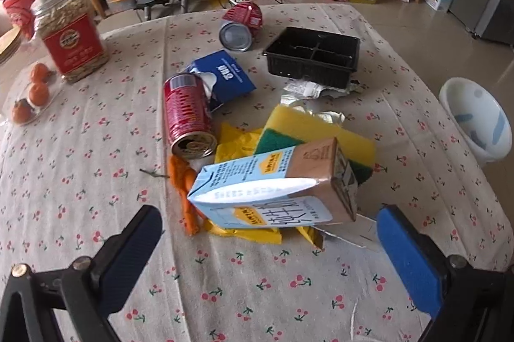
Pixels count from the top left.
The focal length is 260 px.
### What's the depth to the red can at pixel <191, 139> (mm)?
246 millimetres or so.

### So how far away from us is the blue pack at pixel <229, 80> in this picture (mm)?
315 millimetres or so.

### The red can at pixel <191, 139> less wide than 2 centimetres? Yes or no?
no

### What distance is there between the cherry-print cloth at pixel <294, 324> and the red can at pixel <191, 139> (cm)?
Just about 20.1 centimetres.

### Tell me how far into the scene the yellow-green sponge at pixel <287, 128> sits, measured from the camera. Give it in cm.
Roughly 17.7 centimetres from the viewpoint.

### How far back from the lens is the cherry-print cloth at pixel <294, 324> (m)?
About 0.180 metres.

